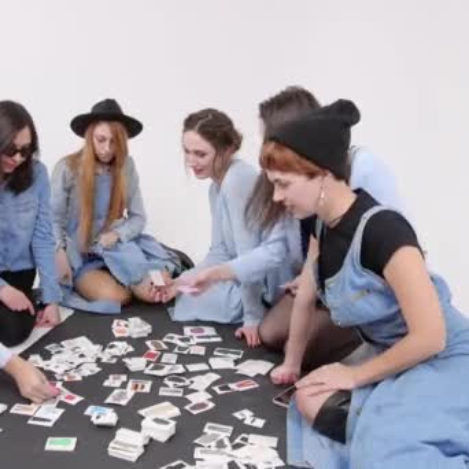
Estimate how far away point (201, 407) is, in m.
2.627
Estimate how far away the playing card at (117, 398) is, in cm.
268.4
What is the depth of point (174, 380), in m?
2.863
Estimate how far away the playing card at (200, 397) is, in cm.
270.7
